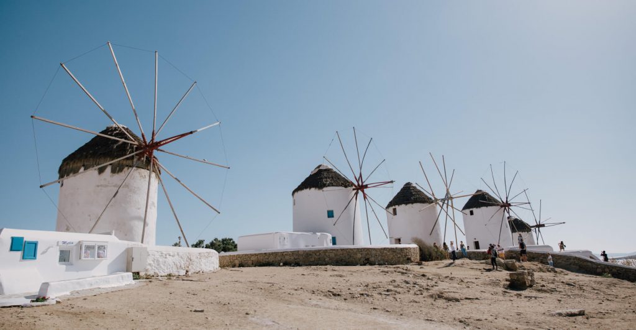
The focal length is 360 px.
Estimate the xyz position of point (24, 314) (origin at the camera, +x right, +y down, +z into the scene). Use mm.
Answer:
(-4530, 2301, 5555)

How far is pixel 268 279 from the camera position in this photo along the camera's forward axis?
37.5ft

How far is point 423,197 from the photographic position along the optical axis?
2870 centimetres

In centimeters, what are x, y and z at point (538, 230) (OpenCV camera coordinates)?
(2113, 630, 3444)

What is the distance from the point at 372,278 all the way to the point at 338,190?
12.2 meters

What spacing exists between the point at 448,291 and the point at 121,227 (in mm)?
11769

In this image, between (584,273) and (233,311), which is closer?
(233,311)

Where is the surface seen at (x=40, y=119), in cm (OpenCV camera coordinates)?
(-803, -131, 1042)

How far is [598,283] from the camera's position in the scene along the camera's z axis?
47.0 ft

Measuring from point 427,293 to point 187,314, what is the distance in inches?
263

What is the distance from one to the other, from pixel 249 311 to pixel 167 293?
8.18ft

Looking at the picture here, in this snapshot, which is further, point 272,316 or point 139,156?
point 139,156

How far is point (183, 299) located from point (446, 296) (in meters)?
6.71

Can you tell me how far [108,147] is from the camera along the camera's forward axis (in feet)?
46.9

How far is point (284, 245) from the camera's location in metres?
19.6

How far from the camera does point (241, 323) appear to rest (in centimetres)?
604

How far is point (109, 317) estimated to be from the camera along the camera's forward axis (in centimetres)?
581

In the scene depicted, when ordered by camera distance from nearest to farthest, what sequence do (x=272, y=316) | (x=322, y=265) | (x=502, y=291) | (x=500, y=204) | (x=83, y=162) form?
(x=272, y=316)
(x=502, y=291)
(x=83, y=162)
(x=322, y=265)
(x=500, y=204)

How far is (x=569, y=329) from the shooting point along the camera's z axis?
7.16 m

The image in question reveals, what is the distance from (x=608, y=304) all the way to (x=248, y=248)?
15594 mm

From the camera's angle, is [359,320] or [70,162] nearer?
[359,320]

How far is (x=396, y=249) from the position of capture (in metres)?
17.9

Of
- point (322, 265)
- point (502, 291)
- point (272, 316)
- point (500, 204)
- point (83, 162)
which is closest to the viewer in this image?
point (272, 316)
